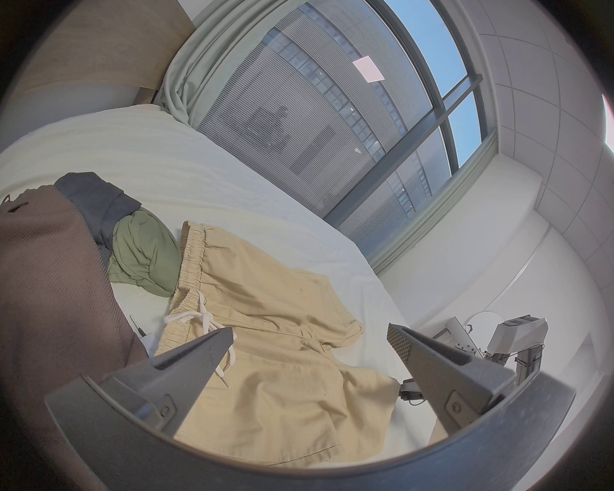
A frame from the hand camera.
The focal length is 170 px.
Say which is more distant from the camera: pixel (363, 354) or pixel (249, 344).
Pixel (363, 354) is the more distant one.

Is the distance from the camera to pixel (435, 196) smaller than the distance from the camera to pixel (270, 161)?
no

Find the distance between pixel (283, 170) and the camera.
Estimated at 1169 millimeters.

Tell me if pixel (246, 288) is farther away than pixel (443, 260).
no

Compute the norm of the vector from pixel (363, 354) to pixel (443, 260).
Around 1958 millimeters, point to point.

